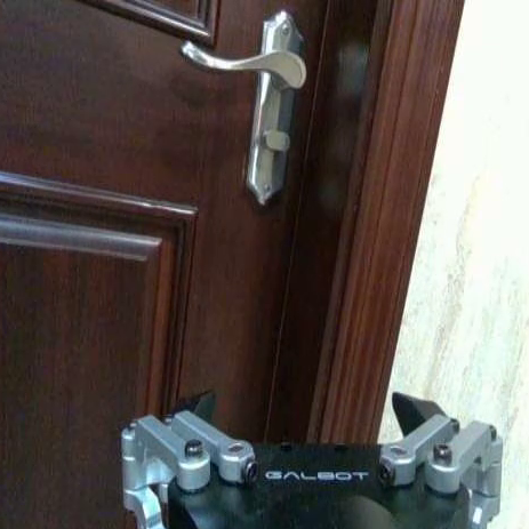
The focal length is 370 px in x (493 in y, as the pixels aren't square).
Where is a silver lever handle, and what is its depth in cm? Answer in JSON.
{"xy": [285, 65], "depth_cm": 35.7}
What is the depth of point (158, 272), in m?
0.397
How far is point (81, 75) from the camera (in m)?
0.335
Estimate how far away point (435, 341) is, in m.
0.430
